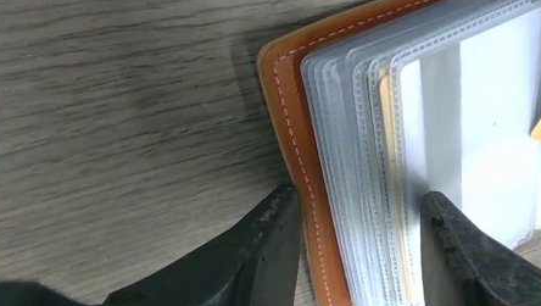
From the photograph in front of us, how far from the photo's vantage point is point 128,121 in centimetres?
13.1

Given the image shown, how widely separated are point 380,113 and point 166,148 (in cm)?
5.4

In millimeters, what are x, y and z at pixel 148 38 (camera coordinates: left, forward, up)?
(26, 123, 26)

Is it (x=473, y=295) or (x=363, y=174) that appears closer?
(x=473, y=295)

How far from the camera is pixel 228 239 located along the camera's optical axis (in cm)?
10.6

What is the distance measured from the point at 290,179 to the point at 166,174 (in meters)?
0.035

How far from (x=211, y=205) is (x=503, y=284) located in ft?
0.297

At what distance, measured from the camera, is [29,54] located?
117mm

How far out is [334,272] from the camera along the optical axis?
164mm

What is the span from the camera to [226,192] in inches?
5.88

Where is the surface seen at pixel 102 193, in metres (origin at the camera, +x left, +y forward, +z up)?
(0.040, 0.138, -0.010)

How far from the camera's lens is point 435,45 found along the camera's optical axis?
12.2 centimetres

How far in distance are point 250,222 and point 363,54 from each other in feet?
0.153

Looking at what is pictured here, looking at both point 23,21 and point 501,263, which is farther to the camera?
point 23,21

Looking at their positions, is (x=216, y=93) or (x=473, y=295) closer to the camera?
(x=473, y=295)

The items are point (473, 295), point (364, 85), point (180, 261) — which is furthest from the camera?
point (364, 85)

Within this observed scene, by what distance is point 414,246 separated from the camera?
14.8 cm

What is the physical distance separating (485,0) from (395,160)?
0.162 feet

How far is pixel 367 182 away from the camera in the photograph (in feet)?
0.449

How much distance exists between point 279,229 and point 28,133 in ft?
0.194

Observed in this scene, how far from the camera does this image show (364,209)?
14.2 centimetres

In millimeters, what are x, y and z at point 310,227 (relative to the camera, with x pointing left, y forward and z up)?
(-12, 155, -22)

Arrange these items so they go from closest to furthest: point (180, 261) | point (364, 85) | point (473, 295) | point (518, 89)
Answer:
point (473, 295)
point (180, 261)
point (364, 85)
point (518, 89)
